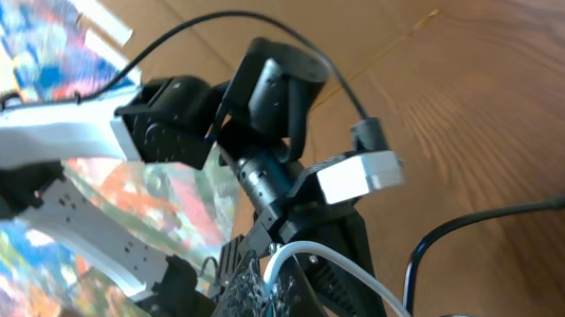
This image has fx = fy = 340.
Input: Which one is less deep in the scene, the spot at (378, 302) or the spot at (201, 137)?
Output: The spot at (378, 302).
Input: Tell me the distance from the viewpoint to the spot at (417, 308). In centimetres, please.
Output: 38.0 cm.
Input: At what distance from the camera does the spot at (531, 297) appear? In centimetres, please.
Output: 31.6 cm.
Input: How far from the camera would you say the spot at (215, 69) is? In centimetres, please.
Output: 91.3 cm.
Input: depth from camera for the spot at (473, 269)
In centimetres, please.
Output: 36.7 cm.
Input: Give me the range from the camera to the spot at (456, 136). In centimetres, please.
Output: 51.2 cm.
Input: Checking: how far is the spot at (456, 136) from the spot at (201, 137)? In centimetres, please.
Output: 39.3 cm.
